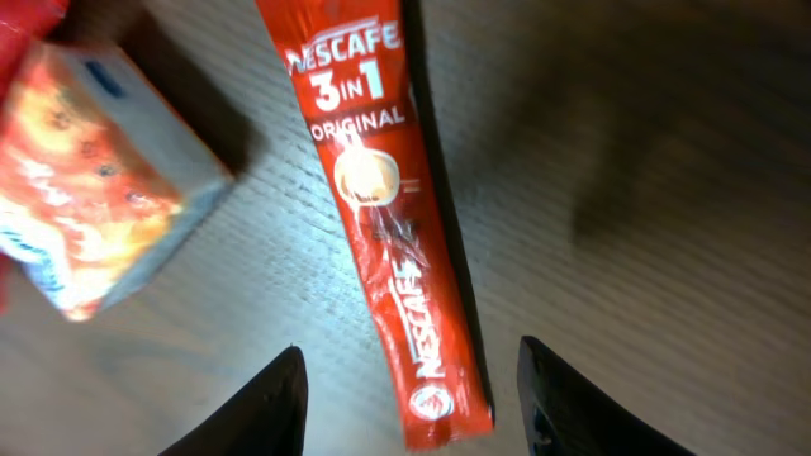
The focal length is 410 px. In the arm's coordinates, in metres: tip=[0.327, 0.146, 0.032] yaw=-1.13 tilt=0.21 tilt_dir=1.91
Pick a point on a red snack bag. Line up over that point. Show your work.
Red snack bag: pixel (338, 39)
Where the gripper would land: (421, 310)
Error right in the picture ≈ -0.020 m
Error up in the picture ≈ 0.072 m
Picture right, in the arm's axes = (cos(yaw), sin(yaw)) = (cos(-1.13), sin(-1.13)) = (0.427, -0.904)
Picture up, in the arm's axes = (-sin(yaw), cos(yaw)) = (0.904, 0.427)
Move = error right · picture right + error up · picture up = -0.020 · (0.427, -0.904) + 0.072 · (0.904, 0.427) = (0.057, 0.049) m
Target = tip + move = (0.327, 0.146) + (0.057, 0.049) = (0.384, 0.195) m
Distance to move = √(0.057² + 0.049²) = 0.075 m
Lined up before moving (within 0.02 m)? 0.075 ≥ 0.02, so no
